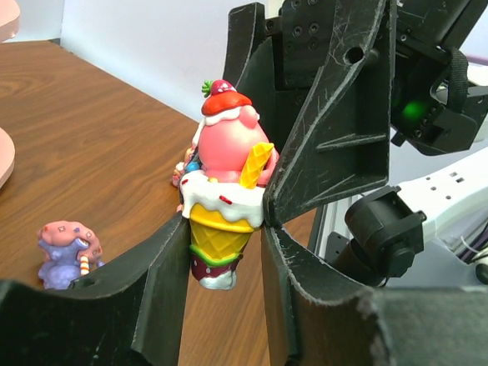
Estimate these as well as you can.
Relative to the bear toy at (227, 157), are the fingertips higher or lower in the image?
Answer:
In the image, the fingertips appear lower than the bear toy at (227, 157).
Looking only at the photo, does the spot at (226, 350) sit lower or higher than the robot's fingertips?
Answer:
The spot at (226, 350) is lower in the photo.
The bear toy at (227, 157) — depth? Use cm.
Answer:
I'd say 12.3 cm.
